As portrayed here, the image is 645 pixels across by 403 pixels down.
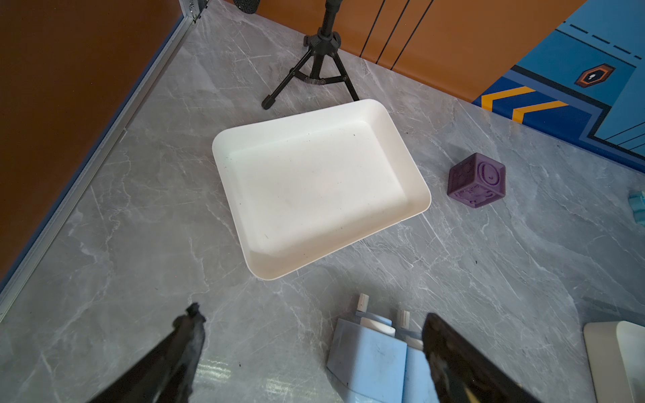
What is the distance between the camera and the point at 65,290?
237 millimetres

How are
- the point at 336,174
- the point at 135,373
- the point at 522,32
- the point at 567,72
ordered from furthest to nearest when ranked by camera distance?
1. the point at 567,72
2. the point at 522,32
3. the point at 336,174
4. the point at 135,373

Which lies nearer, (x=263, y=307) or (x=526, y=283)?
(x=263, y=307)

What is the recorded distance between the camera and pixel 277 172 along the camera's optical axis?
333 millimetres

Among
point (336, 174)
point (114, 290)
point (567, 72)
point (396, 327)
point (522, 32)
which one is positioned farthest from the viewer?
point (567, 72)

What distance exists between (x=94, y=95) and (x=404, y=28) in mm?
523

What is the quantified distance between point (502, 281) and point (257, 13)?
62.6cm

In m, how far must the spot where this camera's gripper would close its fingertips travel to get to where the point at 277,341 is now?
0.204

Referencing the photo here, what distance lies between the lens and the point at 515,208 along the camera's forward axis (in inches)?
16.37

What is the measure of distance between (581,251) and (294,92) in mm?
590

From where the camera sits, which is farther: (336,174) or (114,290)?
(336,174)

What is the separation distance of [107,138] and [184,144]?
0.425ft

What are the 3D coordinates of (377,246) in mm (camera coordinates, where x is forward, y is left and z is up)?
(331, -89, -66)

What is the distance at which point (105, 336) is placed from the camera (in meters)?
0.232

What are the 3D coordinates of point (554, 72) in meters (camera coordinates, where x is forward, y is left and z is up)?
(0.432, -0.458, 0.227)

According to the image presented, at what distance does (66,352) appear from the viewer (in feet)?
0.727

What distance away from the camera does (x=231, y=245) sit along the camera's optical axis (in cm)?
28.7

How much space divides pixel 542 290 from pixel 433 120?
0.327 meters

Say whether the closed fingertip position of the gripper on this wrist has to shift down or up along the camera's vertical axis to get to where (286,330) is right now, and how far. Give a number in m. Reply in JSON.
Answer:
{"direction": "down", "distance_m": 0.097}

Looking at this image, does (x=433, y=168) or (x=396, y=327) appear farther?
(x=433, y=168)

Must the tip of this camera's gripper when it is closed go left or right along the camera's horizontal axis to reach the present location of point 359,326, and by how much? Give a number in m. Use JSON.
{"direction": "right", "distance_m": 0.042}

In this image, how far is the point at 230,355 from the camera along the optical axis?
25.0 cm

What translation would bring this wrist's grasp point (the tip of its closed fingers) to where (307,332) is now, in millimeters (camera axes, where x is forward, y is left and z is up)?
(179, 11, -102)

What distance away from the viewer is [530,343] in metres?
0.334

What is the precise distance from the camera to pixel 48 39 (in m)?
0.254

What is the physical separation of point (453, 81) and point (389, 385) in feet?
1.780

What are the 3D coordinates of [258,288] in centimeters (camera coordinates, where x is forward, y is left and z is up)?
(27.8, 7.1, -10.4)
